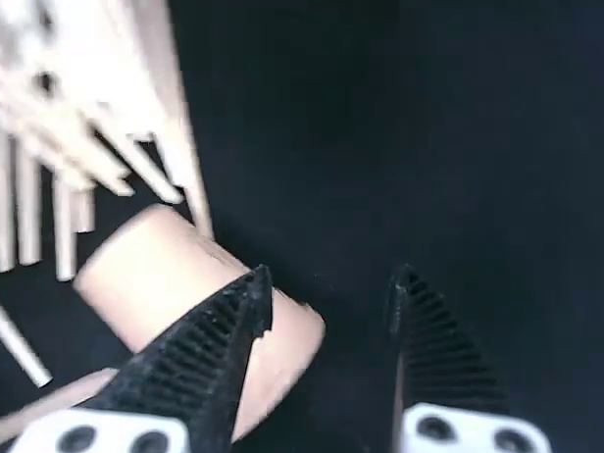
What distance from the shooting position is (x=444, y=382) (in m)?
0.088

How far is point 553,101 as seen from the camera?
277 mm

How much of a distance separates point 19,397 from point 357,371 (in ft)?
0.568

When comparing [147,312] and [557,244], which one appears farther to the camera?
[557,244]

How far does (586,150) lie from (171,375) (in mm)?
296

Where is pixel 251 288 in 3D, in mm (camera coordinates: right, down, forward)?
(-14, 17, 123)

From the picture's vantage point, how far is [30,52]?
0.213 meters

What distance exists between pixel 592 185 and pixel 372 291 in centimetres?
16.5

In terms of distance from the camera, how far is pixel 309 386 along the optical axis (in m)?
0.250

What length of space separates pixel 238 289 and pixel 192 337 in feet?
0.074

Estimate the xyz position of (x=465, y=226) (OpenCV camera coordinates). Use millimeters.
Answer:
(99, 0, 267)

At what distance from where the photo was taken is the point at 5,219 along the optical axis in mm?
215

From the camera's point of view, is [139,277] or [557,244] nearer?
[139,277]

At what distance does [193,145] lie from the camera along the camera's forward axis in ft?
0.758

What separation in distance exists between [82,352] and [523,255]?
10.13 inches

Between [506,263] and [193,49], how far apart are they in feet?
0.722

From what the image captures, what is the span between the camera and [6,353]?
217 millimetres

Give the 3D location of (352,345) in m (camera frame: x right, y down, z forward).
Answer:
(0.029, 0.069, 0.254)

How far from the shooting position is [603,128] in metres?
0.285

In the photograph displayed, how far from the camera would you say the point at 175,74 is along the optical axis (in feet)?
0.750
